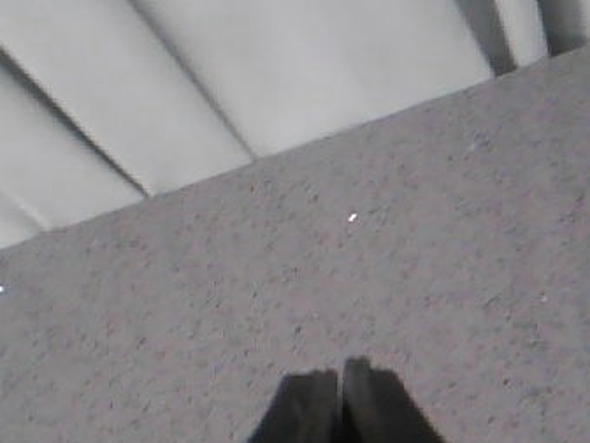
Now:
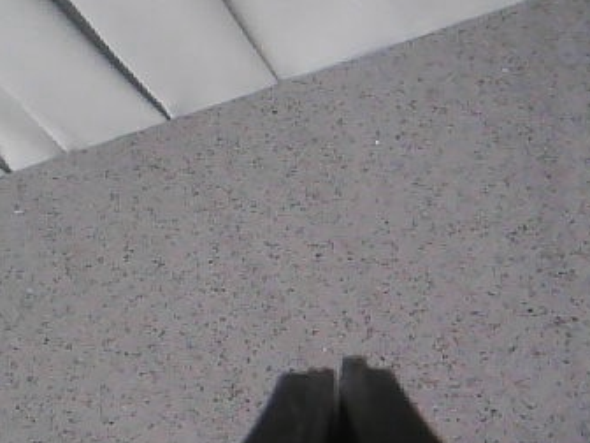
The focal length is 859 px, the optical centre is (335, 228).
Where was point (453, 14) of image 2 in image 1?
[424, 92]
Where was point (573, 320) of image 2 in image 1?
[548, 391]
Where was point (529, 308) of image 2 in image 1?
[505, 379]
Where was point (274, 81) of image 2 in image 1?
[250, 159]
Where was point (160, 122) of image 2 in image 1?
[139, 200]
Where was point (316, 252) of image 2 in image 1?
[296, 326]
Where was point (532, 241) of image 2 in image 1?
[506, 312]
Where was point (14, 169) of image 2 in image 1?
out of view
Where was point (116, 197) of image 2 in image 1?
[99, 274]
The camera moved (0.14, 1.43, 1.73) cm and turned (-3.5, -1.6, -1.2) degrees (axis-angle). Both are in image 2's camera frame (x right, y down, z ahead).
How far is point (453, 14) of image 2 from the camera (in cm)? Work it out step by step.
In image 1: (424, 92)
Lens distortion: small
Without the rotation = (424, 92) rotated by (3.5, 1.6, 1.2) degrees = (453, 39)
Disparity in y = 39 − 14 = 25 px
Pixels from centre = 39 − 228 = -189 px
Depth = (focal length × move down − pixels from centre × move ahead) ÷ disparity = (859 × 1.43 − (-189) × 1.73) ÷ 25 = (1228.37 − (-326.97)) ÷ 25 = 1555.34 ÷ 25 = 62.2 cm
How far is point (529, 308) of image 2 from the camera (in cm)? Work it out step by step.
In image 1: (505, 379)
Lens distortion: small
Without the rotation = (505, 379) rotated by (3.5, 1.6, 1.2) degrees = (526, 330)
Disparity in y = 330 − 308 = 22 px
Pixels from centre = 330 − 228 = 102 px
Depth = (focal length × move down − pixels from centre × move ahead) ÷ disparity = (859 × 1.43 − 102 × 1.73) ÷ 22 = (1228.37 − 176.46) ÷ 22 = 1051.91 ÷ 22 = 47.8 cm
